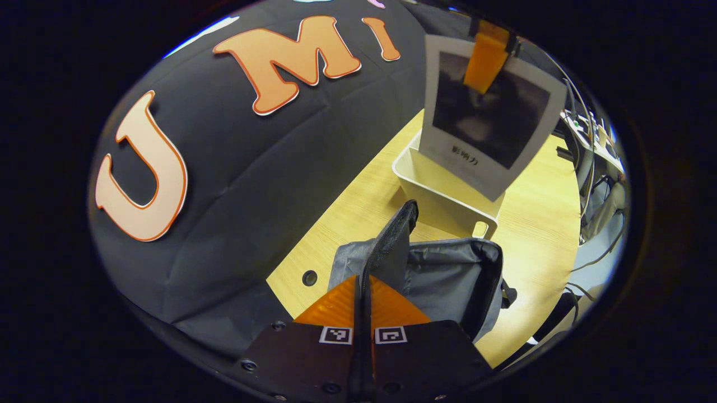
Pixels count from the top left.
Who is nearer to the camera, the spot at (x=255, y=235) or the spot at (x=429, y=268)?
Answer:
the spot at (x=429, y=268)
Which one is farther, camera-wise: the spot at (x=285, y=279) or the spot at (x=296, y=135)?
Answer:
the spot at (x=285, y=279)
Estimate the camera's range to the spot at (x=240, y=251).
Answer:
41.1 cm
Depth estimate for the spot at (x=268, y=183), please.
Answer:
40.2 cm
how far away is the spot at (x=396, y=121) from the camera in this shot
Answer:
69.9 cm
